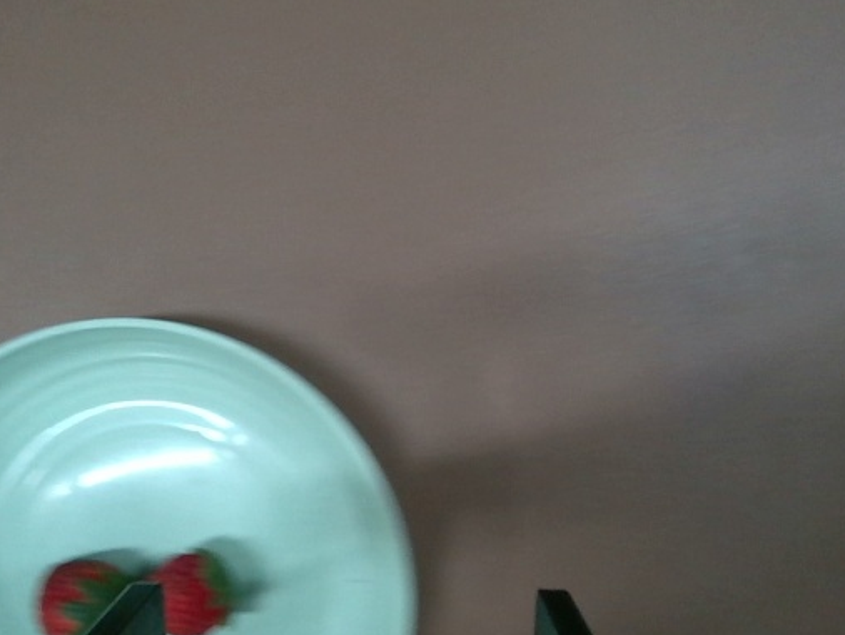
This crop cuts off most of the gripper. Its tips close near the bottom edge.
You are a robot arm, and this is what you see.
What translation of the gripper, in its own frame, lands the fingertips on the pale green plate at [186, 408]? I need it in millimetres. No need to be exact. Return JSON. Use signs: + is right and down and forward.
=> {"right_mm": -67, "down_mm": -45, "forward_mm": 83}
